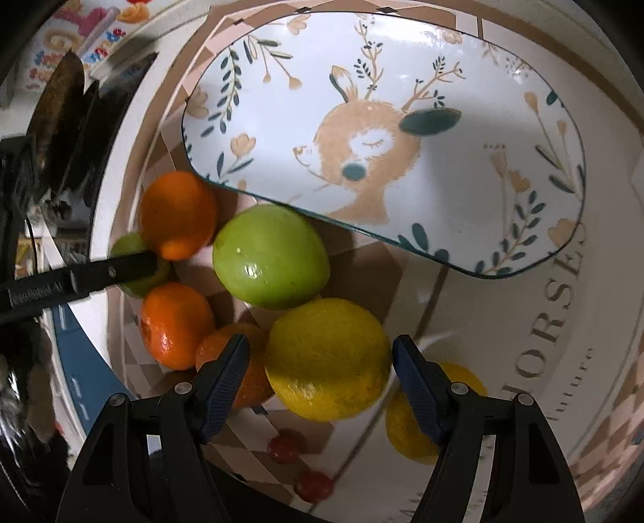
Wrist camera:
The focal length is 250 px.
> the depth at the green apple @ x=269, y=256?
Its depth is about 10.3 cm.
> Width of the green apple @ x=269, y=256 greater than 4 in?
no
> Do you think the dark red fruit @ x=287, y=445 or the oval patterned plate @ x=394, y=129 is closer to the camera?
The oval patterned plate is closer.
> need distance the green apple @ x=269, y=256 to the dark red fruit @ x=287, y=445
14.7 cm or so.
